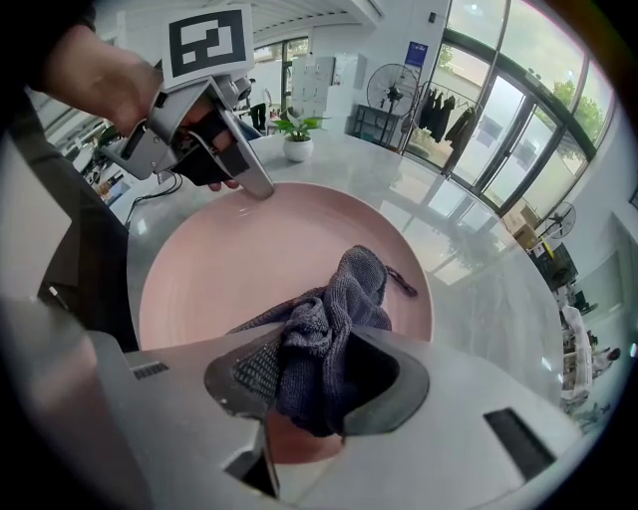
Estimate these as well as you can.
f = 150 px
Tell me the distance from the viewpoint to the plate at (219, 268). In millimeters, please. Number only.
130
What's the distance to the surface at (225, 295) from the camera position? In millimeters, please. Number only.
118
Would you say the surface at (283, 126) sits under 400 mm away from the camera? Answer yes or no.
Yes
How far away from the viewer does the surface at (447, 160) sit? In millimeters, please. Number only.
2110
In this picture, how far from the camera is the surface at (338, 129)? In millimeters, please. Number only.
2315
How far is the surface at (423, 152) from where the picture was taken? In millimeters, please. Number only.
2330
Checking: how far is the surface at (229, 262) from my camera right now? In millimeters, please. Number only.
135
